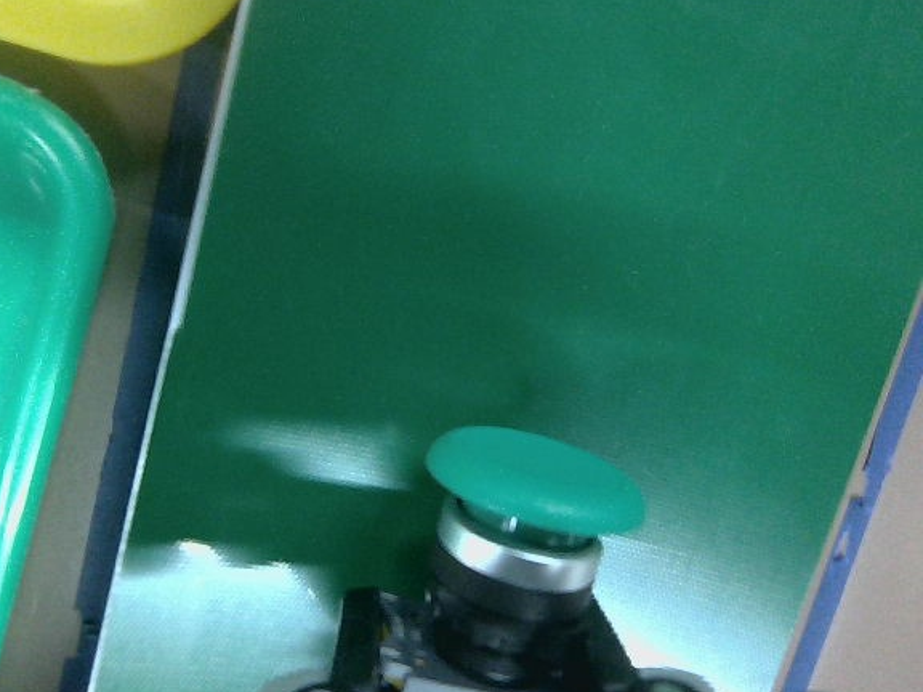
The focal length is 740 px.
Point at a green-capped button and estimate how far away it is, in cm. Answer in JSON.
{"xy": [523, 474], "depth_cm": 12.9}
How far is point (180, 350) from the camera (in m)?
0.142
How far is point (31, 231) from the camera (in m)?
0.195
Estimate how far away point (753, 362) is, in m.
0.158
